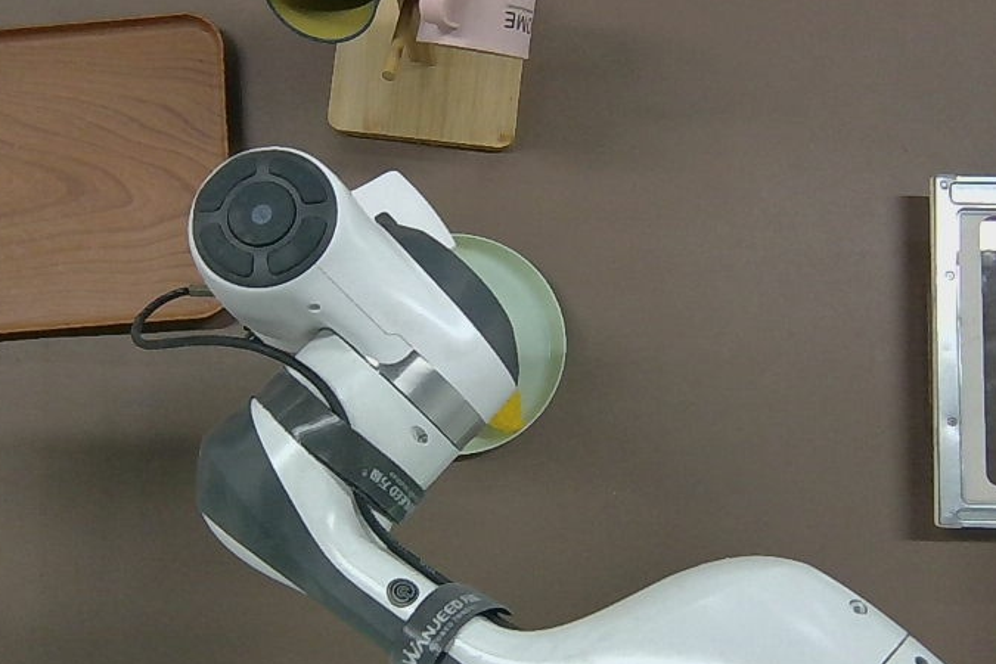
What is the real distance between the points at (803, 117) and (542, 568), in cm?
44.9
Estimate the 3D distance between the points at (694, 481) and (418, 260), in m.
0.423
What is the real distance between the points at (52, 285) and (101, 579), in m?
0.249
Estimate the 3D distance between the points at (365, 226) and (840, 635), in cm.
27.7
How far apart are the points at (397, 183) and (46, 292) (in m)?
0.390
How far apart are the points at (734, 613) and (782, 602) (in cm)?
2.0
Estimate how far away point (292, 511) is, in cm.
47.8
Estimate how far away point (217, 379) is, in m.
0.850
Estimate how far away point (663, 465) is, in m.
0.847
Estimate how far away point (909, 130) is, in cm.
87.6
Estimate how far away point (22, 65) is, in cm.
87.3
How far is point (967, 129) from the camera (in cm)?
87.6
